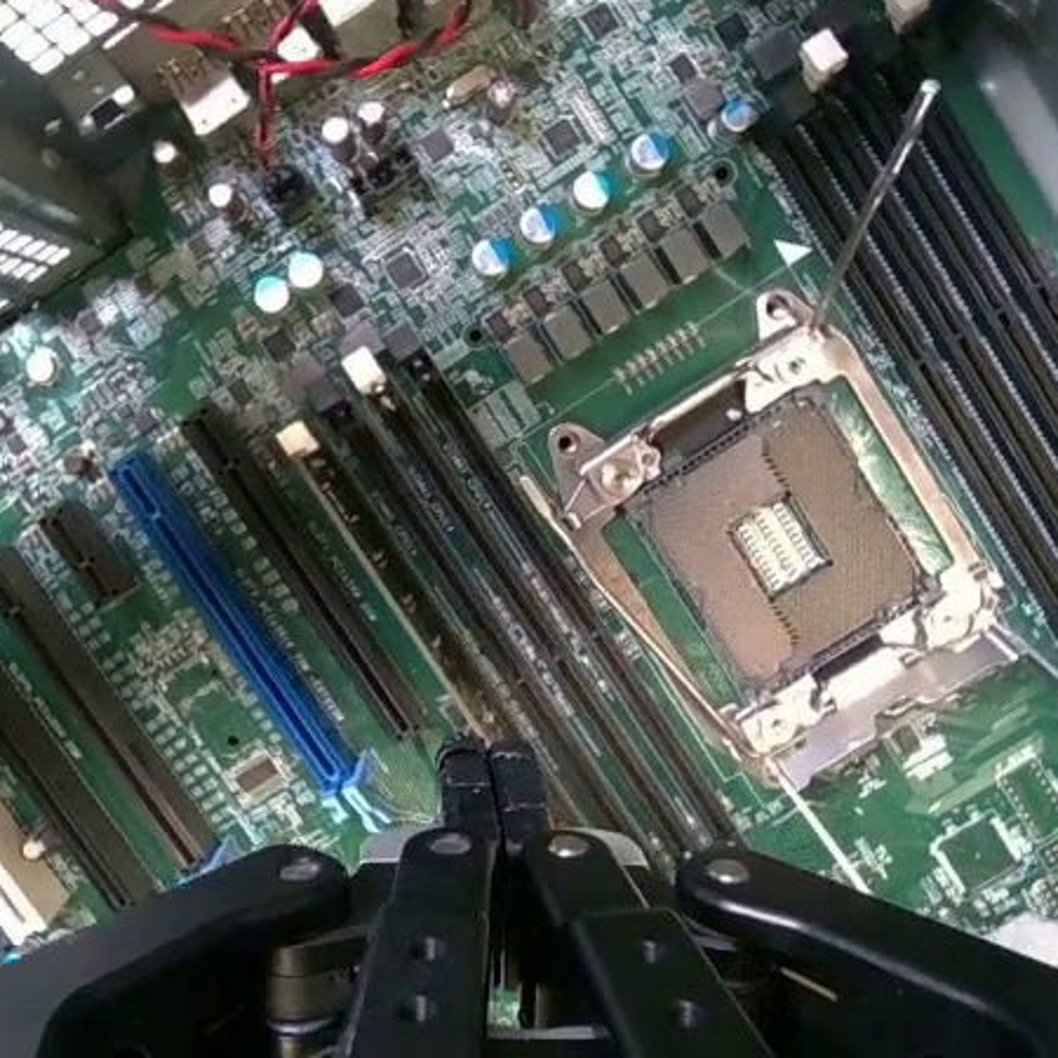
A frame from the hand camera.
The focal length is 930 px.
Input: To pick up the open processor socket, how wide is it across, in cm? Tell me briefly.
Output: Measured across, the open processor socket comes to 7.6 cm.
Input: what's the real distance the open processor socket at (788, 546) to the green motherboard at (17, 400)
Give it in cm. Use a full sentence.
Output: The straight-line distance between the open processor socket and the green motherboard is 18.5 cm.
